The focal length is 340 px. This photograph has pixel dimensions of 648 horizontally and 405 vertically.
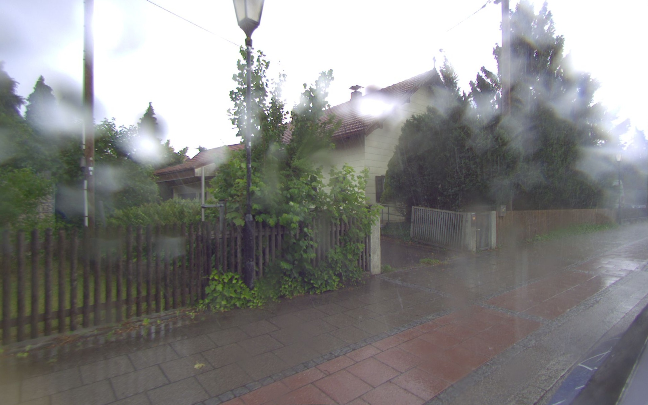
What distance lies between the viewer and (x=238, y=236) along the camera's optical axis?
456 cm

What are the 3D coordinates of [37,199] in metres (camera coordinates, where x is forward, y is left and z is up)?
(6.09, 5.13, -0.01)

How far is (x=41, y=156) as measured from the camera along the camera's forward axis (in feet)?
28.3

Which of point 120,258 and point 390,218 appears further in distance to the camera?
point 390,218

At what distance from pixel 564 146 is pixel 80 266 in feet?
54.1

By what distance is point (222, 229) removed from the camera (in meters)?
4.38

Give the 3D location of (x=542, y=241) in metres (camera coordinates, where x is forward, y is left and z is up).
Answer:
(11.59, -7.72, -1.44)

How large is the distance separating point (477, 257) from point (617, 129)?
10.7 metres

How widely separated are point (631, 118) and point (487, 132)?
28.6ft

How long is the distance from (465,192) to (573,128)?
35.3 ft

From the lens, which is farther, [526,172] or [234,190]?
[526,172]

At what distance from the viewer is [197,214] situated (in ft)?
18.9

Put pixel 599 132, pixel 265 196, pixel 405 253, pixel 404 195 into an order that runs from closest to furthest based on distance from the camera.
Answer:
pixel 265 196, pixel 405 253, pixel 404 195, pixel 599 132

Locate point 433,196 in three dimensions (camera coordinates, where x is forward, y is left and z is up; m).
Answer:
(10.69, -3.64, 0.06)

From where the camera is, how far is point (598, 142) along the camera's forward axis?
14469 mm

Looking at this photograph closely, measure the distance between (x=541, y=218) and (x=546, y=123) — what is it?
14.9 ft

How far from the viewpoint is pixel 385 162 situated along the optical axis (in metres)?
14.3

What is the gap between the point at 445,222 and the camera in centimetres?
1104

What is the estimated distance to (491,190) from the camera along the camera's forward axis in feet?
32.4

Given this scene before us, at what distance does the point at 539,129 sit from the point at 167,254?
15.6 metres

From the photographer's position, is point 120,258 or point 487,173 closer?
point 120,258

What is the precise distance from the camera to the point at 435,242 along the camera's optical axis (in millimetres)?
9684

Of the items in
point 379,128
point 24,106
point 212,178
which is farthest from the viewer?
point 24,106
